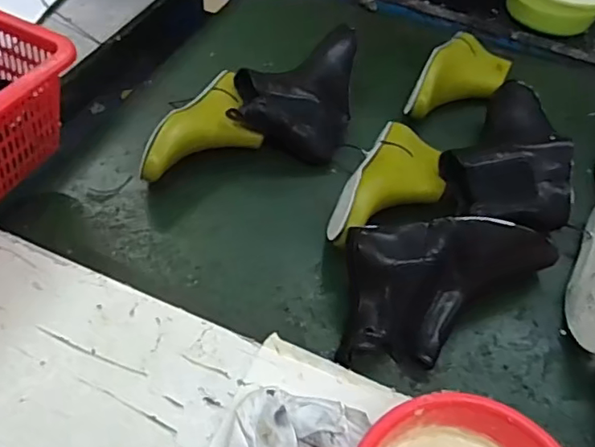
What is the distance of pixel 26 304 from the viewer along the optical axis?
56.4 cm

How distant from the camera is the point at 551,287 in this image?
688 mm

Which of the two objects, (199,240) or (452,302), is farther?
(199,240)

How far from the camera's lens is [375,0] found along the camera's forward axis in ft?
3.53

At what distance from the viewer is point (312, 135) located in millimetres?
778

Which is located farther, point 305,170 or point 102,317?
point 305,170

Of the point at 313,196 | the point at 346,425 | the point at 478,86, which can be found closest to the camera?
the point at 346,425

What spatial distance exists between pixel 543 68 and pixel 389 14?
11.82 inches

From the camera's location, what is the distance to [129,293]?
1.894 feet

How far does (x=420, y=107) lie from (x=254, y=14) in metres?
0.47

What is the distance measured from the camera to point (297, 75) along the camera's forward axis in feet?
2.62

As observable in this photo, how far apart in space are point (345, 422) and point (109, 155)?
48.7 centimetres

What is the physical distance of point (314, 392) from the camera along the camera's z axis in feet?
1.74

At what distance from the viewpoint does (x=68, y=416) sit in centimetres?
50.5

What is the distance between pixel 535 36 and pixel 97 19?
2.456ft

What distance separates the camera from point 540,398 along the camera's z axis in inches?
23.20

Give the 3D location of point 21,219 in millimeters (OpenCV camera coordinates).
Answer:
(-337, -5, 685)

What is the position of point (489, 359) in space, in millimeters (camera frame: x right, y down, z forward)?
(210, 149, 613)

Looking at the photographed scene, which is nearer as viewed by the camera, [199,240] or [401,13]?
[199,240]

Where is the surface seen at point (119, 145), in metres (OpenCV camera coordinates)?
(-0.251, -0.110, 0.790)

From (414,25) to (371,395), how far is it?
2.505 feet

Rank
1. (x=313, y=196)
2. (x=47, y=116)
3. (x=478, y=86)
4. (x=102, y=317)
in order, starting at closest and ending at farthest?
(x=102, y=317), (x=47, y=116), (x=313, y=196), (x=478, y=86)
